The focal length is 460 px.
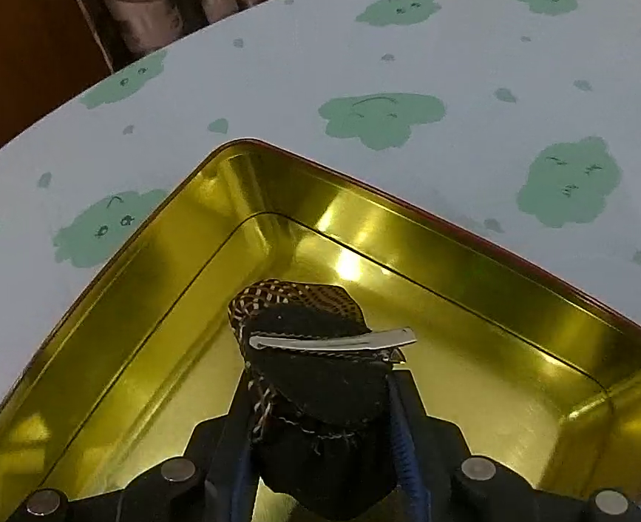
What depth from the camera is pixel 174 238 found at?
15.5cm

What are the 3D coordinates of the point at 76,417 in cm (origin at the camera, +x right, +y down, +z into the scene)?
(-8.8, 5.6, 14.1)

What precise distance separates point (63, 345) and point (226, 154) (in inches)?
3.41

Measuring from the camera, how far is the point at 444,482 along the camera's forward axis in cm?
7.5

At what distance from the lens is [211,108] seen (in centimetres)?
24.3

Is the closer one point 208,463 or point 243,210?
point 208,463

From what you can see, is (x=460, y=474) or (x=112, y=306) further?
(x=112, y=306)

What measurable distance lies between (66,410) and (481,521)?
138 mm

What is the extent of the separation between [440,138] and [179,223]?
0.417 ft

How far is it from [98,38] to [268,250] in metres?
0.515

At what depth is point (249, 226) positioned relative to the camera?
0.594 ft

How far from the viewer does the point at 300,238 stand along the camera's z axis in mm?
178

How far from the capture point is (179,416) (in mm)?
161

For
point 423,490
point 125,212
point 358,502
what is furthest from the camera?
point 125,212

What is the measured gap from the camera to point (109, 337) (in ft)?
0.477

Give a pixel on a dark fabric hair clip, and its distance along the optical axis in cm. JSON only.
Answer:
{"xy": [321, 355], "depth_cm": 11.3}

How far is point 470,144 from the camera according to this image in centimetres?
20.3

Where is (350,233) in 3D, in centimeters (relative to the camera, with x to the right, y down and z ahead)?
(1.0, -1.0, 16.1)
